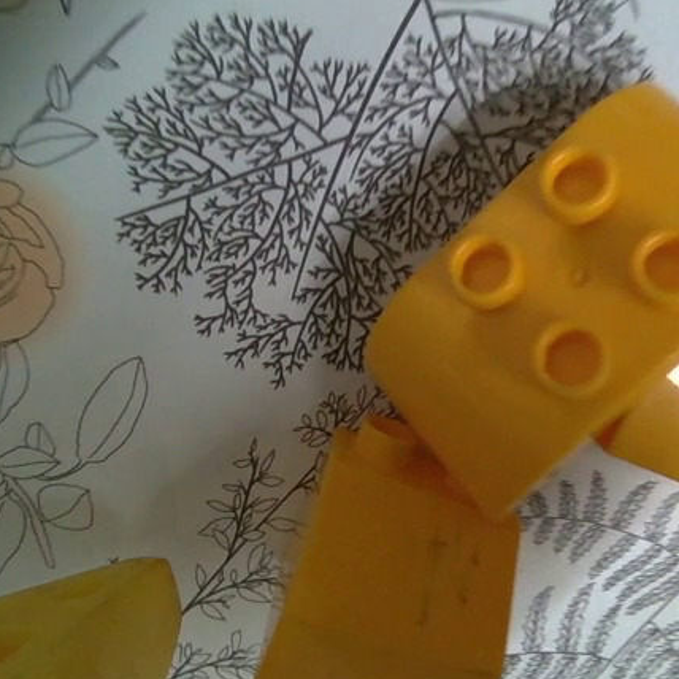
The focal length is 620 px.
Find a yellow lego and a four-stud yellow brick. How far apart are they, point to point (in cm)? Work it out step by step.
Yellow lego: pixel (394, 586), depth ≈ 8.8 cm
Four-stud yellow brick: pixel (602, 326), depth ≈ 7.5 cm
Difference in the image plane ≈ 4.5 cm
Depth difference = 8.8 - 7.5 = 1.3 cm
Total distance = sqrt(difference in the image plane^2 + depth difference^2) = sqrt(4.5^2 + 1.3^2) = 4.7 cm
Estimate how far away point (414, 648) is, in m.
0.085
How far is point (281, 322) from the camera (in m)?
0.101
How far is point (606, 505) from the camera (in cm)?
11.4
